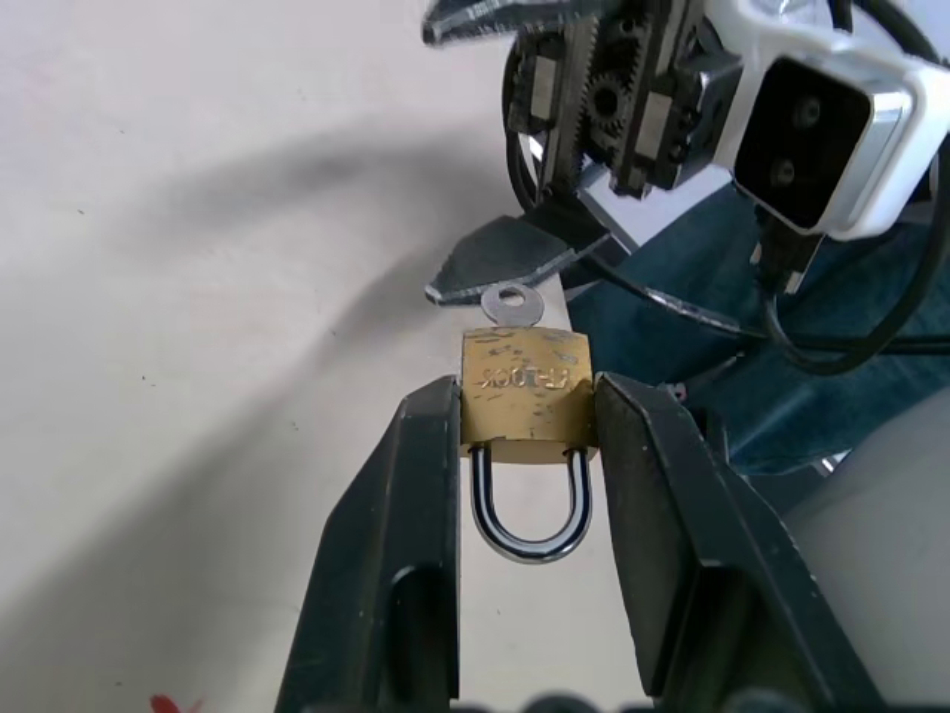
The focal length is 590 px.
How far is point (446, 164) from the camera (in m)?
0.284
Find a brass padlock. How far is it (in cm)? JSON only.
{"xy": [526, 400], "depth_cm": 10.0}
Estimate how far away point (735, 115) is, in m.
0.163
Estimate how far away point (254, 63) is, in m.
0.216
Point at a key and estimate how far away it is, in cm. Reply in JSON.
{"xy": [512, 303], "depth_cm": 12.3}
